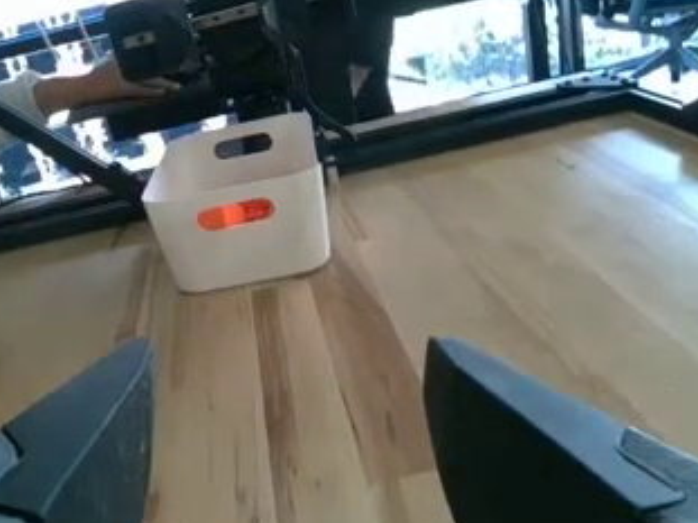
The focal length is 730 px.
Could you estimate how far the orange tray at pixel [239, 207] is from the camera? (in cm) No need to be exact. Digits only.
54
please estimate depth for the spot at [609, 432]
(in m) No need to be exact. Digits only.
0.08
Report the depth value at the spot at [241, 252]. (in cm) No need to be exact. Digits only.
55
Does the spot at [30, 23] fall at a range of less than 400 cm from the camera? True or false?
true
